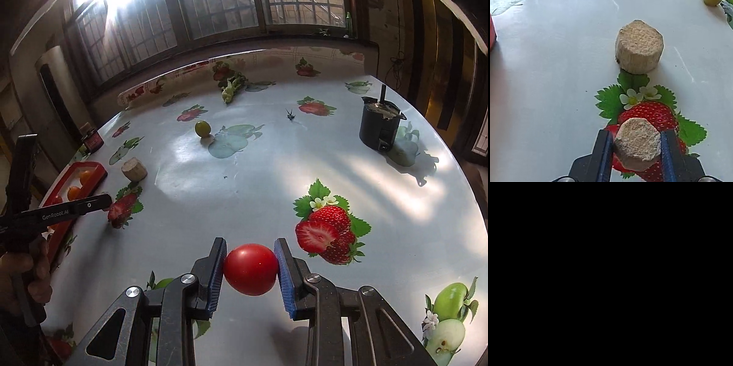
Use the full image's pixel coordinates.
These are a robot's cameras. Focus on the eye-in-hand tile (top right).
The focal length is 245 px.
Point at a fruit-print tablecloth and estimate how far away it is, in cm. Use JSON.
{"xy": [568, 4], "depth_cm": 21.2}
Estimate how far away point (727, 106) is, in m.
0.188
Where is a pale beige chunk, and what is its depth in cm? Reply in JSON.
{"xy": [638, 145], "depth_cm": 10.9}
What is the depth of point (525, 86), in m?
0.158
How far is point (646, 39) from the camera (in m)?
0.171
